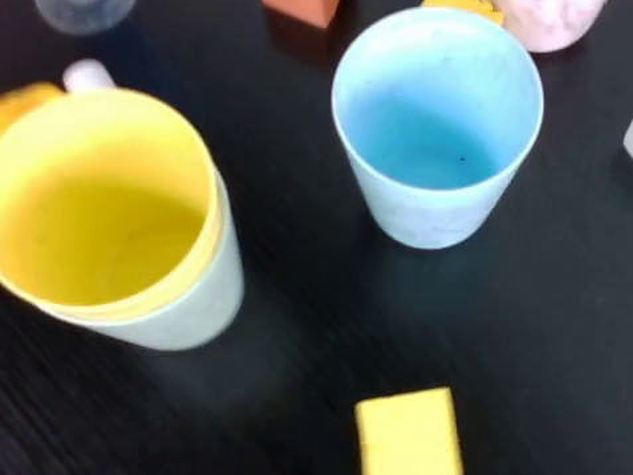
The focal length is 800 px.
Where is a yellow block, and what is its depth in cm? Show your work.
Pixel: (410, 443)
Endpoints: (360, 451), (457, 437)
Apparent span = √((457 - 360)² + (451 - 437)²) = 98 px
True span ≈ 4.1 cm
Depth = focal length · true span / apparent span = 800 · 4.1 / 98 = 33.5 cm
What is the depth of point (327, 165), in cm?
39.4
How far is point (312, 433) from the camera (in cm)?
35.4
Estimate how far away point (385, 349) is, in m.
0.368
